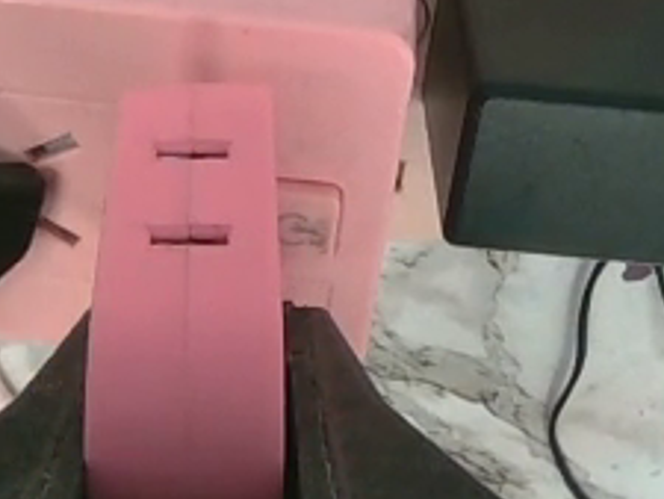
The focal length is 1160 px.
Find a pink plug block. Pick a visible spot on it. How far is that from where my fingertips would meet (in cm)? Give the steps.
Where the fingertips would meet: pixel (223, 328), depth: about 14.9 cm
Pink plug block: pixel (184, 397), depth: about 10.3 cm
Ahead = object depth - fingertip depth = 10.3 - 14.9 = -4.6 cm
Right of the fingertips: about -0.2 cm
Down from the fingertips: about 0.0 cm
Total distance = sqrt(ahead^2 + right^2 + down^2) = sqrt((-4.6)^2 + (-0.2)^2 + 0.0^2) = 4.6 cm
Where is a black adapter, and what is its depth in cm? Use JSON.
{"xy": [630, 110], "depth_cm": 16.3}
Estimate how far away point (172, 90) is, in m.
0.14
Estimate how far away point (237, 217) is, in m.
0.12
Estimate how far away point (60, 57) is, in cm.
14.4
